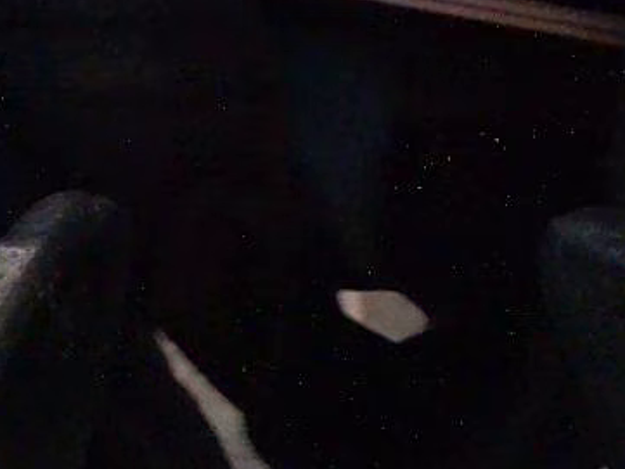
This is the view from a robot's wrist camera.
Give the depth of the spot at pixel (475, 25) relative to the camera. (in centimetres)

18.0

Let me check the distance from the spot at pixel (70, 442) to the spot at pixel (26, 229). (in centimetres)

2.5

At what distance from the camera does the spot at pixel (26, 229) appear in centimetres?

8.1

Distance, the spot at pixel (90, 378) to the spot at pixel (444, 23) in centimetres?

13.5

